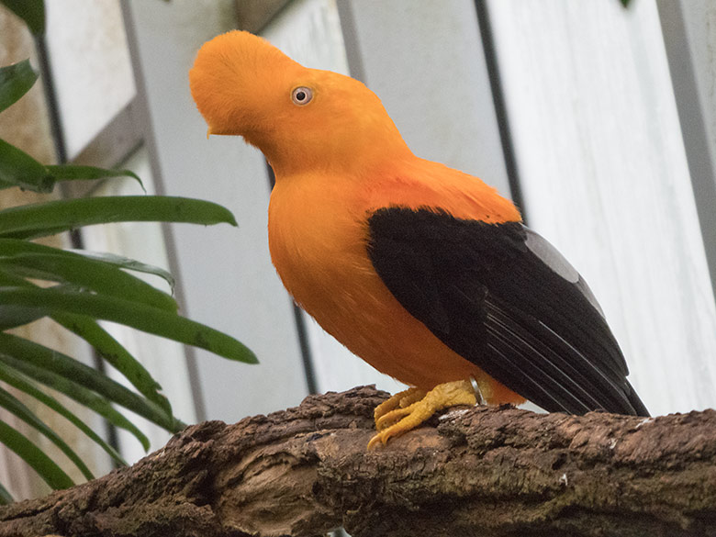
camera depth of the orange bird located at (409, 248) (mm) = 523
the orange bird located at (409, 248) aperture needed (mm) = 99
